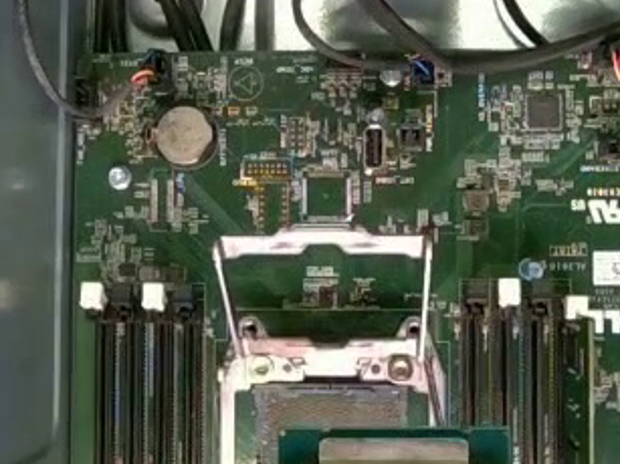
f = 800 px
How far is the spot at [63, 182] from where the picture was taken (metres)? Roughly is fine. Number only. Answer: 0.28
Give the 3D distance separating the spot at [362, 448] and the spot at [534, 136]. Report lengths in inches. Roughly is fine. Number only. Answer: 6
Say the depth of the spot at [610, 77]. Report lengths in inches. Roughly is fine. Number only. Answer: 11
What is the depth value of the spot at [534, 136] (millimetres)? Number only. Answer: 269
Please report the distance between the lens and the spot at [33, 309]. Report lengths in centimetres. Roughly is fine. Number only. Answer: 26
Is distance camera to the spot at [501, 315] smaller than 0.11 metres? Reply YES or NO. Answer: NO
